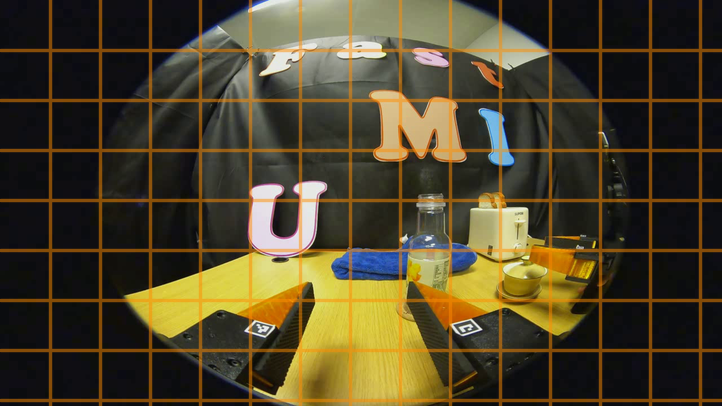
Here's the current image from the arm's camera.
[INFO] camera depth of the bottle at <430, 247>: 20.6 centimetres
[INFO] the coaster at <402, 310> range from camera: 21.7 centimetres
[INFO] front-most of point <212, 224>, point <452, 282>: Point <452, 282>
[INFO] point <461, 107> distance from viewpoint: 55.6 centimetres
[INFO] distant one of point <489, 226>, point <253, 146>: Point <253, 146>
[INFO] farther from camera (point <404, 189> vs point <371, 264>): Point <404, 189>
